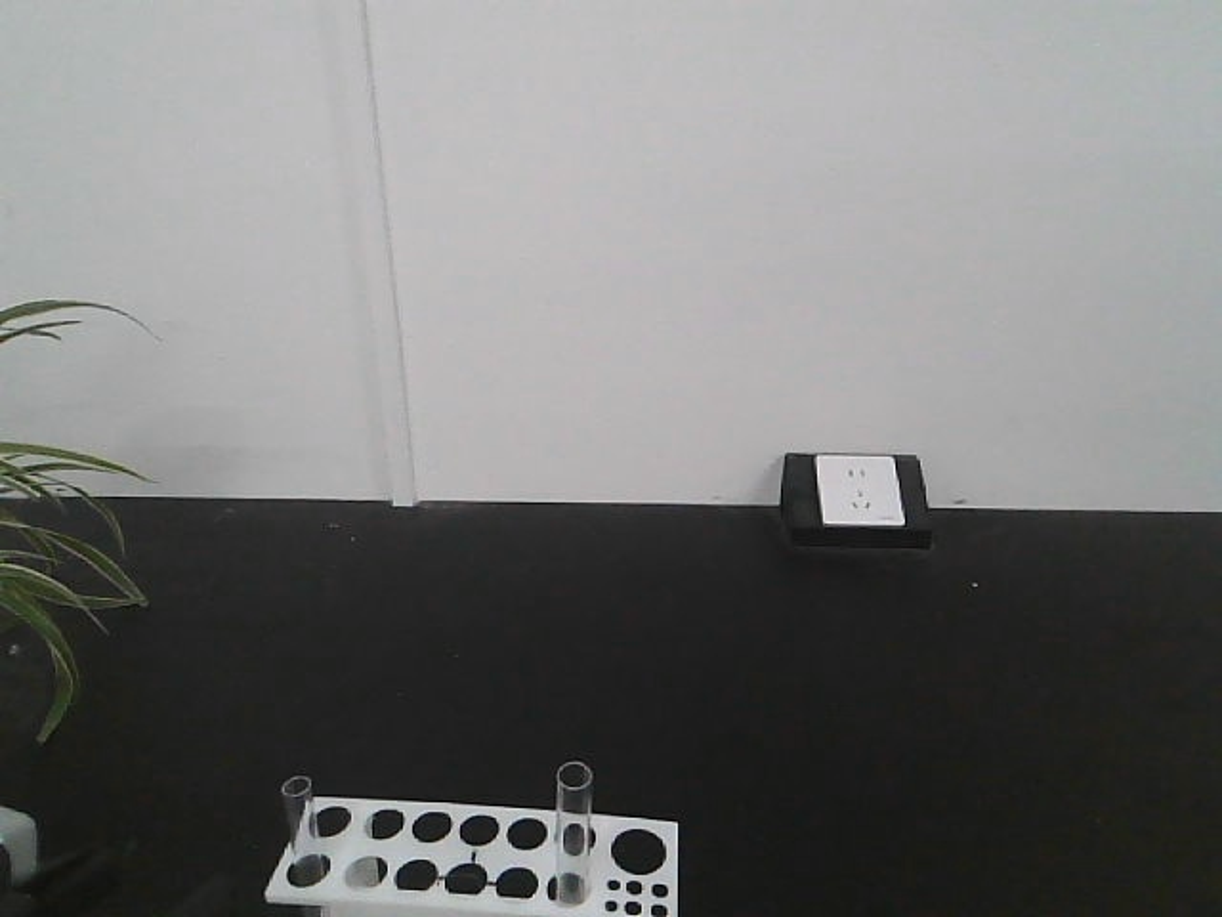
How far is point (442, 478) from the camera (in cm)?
108.0
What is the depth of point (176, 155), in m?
0.942
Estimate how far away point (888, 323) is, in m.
0.989
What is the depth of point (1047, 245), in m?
0.955
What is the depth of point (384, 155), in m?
0.932
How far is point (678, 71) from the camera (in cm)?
89.4
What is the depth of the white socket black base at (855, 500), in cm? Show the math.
Opposite edges: (855, 453), (855, 547)
Real span ≈ 10.5 cm
Apparent span = 547 - 453 = 94 px
Focal length ≈ 940 px
Depth = focal length * real span / apparent span = 940 * 10.5 / 94 = 105.0 cm
